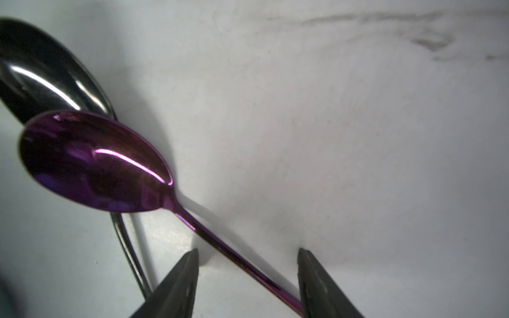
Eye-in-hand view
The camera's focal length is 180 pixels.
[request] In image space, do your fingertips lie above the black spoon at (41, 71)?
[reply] No.
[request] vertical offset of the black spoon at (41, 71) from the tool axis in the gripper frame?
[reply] Shift 8.6cm up.
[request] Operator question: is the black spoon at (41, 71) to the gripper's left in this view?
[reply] Yes.
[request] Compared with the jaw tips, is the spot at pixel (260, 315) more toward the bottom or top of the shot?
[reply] The spot at pixel (260, 315) is nearer the bottom of the shot than the jaw tips.
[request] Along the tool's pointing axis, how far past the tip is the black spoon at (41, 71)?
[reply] Something like 1.0cm.
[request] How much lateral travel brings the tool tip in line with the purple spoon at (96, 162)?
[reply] 6.2cm left, more or less.
